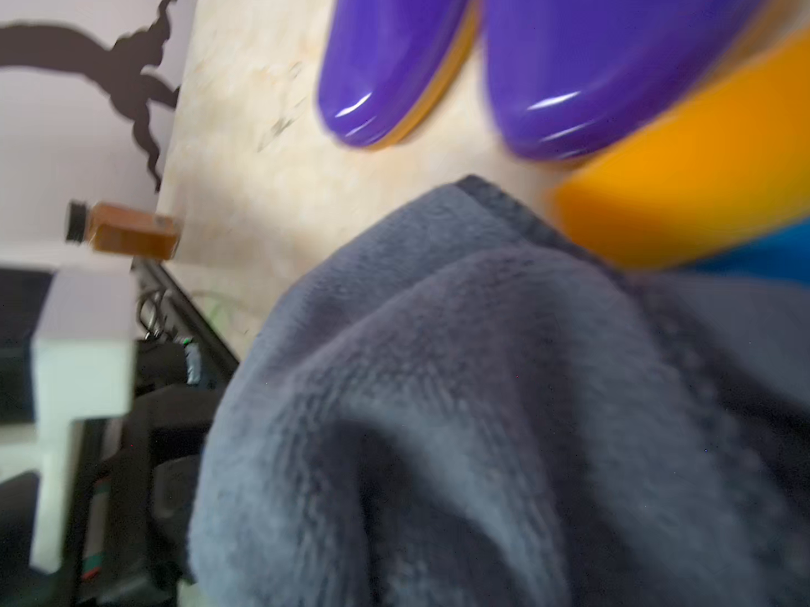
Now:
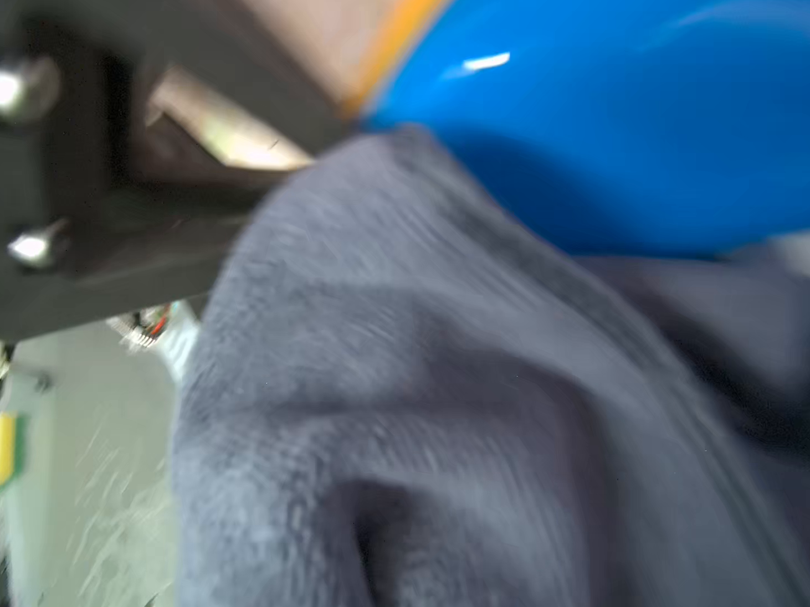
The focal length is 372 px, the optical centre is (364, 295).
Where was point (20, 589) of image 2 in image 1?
out of view
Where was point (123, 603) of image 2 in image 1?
out of view
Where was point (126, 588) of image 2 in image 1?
out of view
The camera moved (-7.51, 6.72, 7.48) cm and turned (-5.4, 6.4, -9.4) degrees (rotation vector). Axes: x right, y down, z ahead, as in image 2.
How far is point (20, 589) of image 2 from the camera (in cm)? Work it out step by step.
Match in image 1: out of view, so can't triangulate
Depth by eye ≈ 40.8 cm
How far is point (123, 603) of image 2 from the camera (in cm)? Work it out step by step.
Match in image 1: out of view, so can't triangulate
Depth by eye ≈ 26.6 cm
